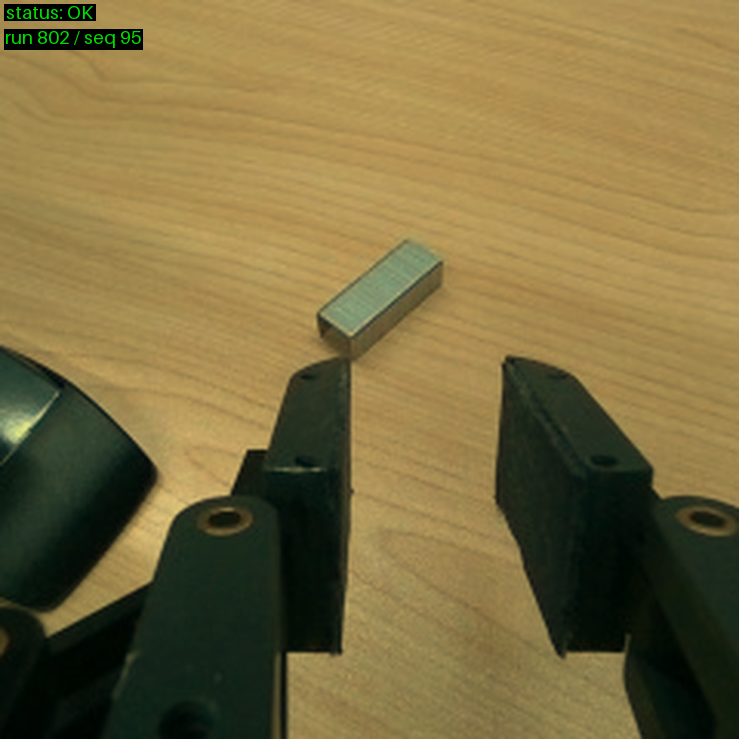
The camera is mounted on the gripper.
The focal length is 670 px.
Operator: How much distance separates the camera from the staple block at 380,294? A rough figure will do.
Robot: Approximately 17 centimeters
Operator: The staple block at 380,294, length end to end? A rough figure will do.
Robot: Approximately 4 centimeters
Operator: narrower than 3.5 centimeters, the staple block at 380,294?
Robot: Yes
